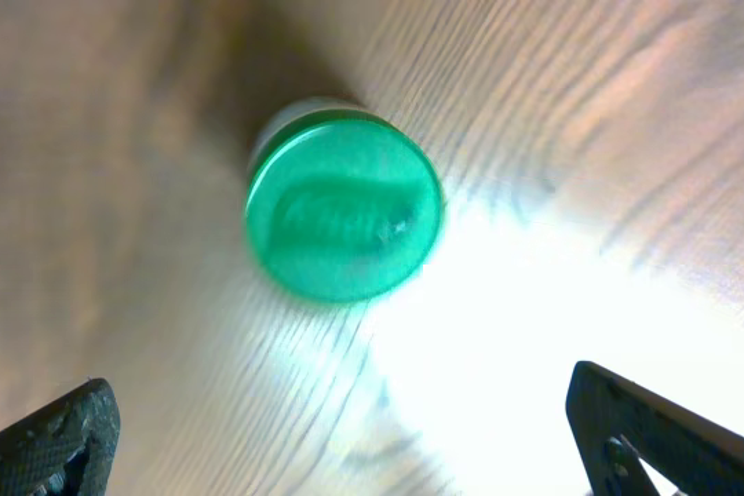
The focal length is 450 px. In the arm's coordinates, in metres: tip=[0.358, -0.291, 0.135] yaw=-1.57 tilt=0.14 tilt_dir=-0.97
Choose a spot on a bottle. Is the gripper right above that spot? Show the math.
Bottle: pixel (342, 207)
Spot straight below the gripper: (309, 281)
Error right in the image: about 0.011 m
Error up in the image: about 0.026 m
Image right, in the arm's axes = (cos(yaw), sin(yaw)) = (cos(-1.57), sin(-1.57)) = (0.001, -1.000)
Image up, in the arm's axes = (-sin(yaw), cos(yaw)) = (1.000, 0.001)
Move = error right * image right + error up * image up = 0.011 * (0.001, -1.000) + 0.026 * (1.000, 0.001) = (0.026, -0.011) m
New position = tip + move = (0.358, -0.291) + (0.026, -0.011) = (0.384, -0.302) m
Length of the move = sqrt(0.026^2 + (-0.011)^2) = 0.028 m
Lined up (within 0.02 m)? 0.028 >= 0.02, so no
